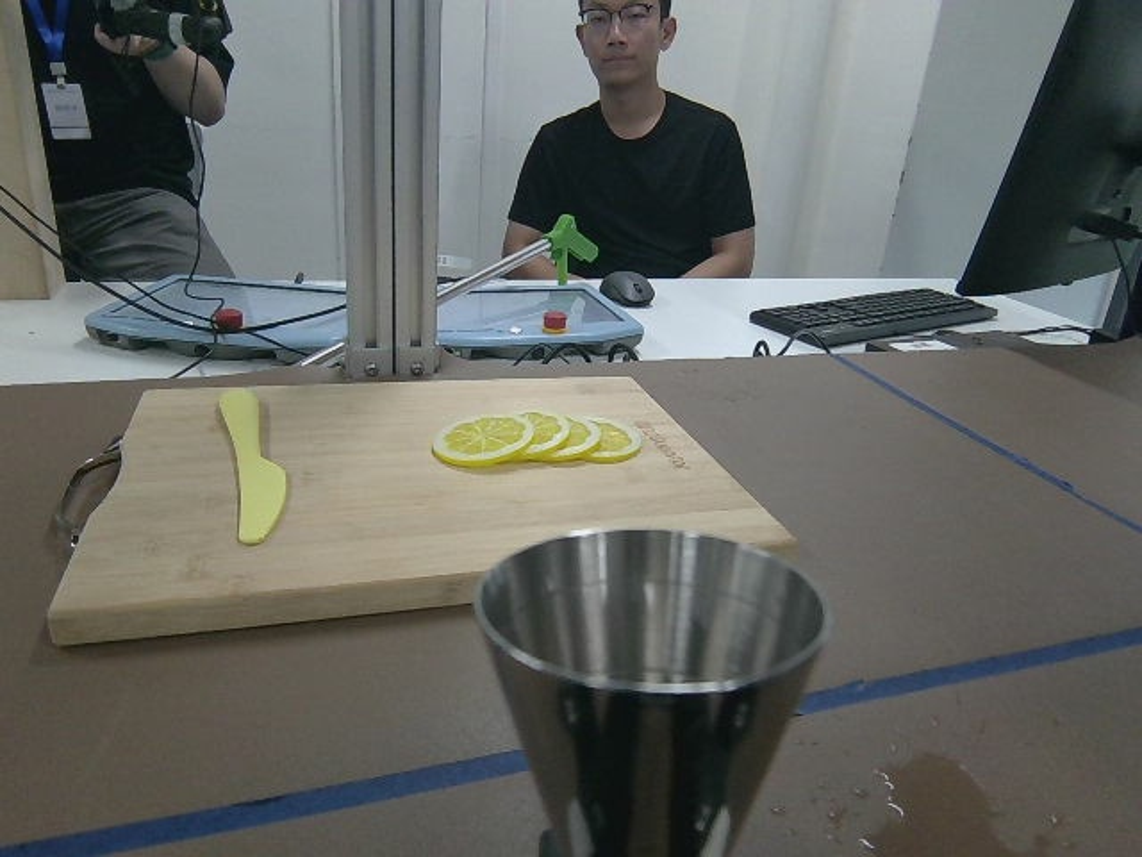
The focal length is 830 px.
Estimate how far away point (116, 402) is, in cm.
54.6
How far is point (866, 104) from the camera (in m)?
2.285
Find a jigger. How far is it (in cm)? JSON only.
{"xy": [655, 650], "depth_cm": 14.6}
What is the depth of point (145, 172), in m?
1.395
